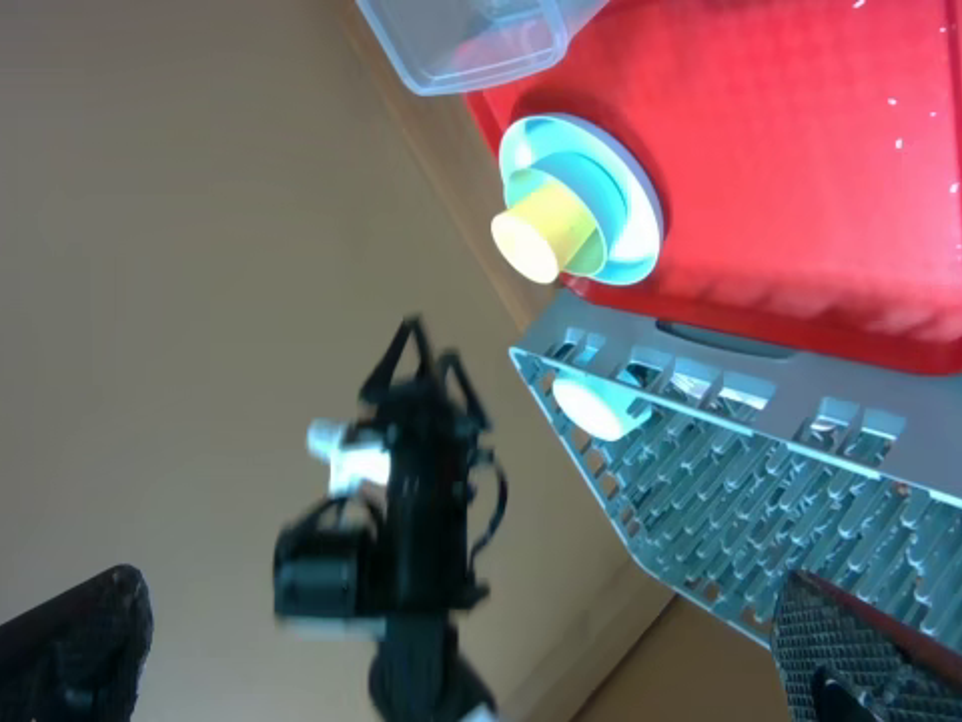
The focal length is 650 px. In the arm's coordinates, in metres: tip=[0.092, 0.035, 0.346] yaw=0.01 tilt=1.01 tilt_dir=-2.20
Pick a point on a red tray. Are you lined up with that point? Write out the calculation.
Red tray: pixel (784, 103)
Where the gripper would land, going straight down: above the image
Offset right in the image ≈ -0.060 m
Offset up in the image ≈ -0.207 m
Image right, in the arm's axes = (cos(yaw), sin(yaw)) = (cos(0.01), sin(0.01)) = (1.000, 0.010)
Image up, in the arm's axes = (-sin(yaw), cos(yaw)) = (-0.010, 1.000)
Move = offset right * image right + offset up * image up = -0.060 * (1.000, 0.010) + (-0.207) * (-0.010, 1.000) = (-0.058, -0.208) m
Target = tip + move = (0.092, 0.035) + (-0.058, -0.208) = (0.034, -0.173) m
Distance to move = sqrt((-0.058)^2 + (-0.208)^2) = 0.216 m
Lined up (within 0.02 m)? 0.216 >= 0.02, so no
